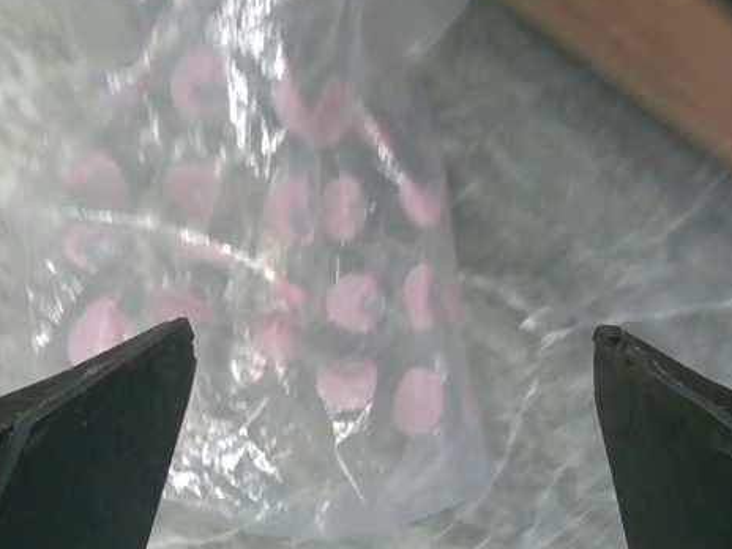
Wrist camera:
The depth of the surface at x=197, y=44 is 34.6 centimeters.
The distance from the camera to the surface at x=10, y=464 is 8.7 centimeters.
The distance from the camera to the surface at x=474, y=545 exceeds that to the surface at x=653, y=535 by 24.5 centimeters.
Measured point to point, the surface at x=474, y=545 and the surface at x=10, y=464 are 30.9 centimeters apart.
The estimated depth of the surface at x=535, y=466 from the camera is 36.9 centimeters.
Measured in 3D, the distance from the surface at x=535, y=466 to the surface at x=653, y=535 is 27.0 centimeters.
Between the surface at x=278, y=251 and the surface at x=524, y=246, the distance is 13.8 centimeters.
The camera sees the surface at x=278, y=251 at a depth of 34.5 centimeters.
